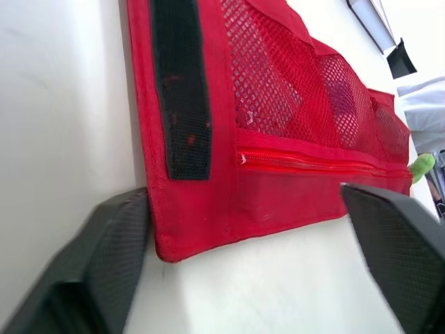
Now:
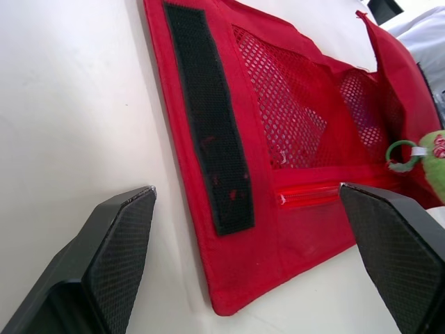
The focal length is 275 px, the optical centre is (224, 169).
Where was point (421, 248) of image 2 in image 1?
on the gripper
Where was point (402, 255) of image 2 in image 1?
on the gripper
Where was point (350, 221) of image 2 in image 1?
on the gripper
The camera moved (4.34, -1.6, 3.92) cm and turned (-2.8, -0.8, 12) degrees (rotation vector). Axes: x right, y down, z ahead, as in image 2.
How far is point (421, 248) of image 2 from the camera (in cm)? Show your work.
Match in image 1: it moves with the camera, so can't triangulate
Depth ≈ 6.1 cm
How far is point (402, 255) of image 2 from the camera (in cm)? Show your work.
Match in image 1: it moves with the camera, so can't triangulate
Depth ≈ 6.7 cm
